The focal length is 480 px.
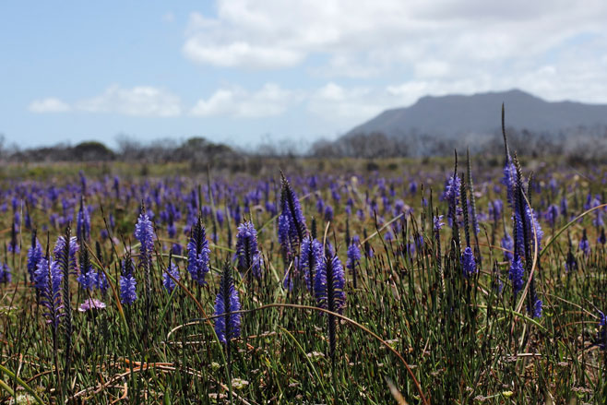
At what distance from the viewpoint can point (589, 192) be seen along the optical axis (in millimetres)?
11062

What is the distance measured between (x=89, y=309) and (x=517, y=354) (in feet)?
7.96

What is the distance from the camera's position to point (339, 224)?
9.40 m

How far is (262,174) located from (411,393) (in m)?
20.5

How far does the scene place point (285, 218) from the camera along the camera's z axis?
3.23 meters

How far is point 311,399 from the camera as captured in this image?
7.64ft

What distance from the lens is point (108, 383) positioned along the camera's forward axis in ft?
7.33

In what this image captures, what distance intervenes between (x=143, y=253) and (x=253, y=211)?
8295mm

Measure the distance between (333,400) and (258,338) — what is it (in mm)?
524

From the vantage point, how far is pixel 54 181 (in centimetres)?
1830

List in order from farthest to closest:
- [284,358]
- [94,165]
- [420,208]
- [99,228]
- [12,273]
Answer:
[94,165]
[420,208]
[99,228]
[12,273]
[284,358]

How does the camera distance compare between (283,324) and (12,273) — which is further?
(12,273)

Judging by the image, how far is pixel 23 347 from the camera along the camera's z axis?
304 cm

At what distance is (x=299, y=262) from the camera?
300 cm

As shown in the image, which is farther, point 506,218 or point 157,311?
point 506,218

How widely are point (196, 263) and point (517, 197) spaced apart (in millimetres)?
1757

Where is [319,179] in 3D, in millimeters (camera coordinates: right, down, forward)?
(600, -857, 17797)

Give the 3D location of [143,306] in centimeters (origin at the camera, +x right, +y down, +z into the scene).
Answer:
(-92, 60, 276)

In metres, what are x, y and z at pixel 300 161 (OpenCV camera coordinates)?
(-0.22, -2.79, 32.97)

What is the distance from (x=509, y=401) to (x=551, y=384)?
0.61 m

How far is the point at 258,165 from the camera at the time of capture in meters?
26.4

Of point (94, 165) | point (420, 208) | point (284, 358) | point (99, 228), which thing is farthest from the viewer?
point (94, 165)

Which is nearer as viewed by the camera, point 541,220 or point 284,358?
point 284,358
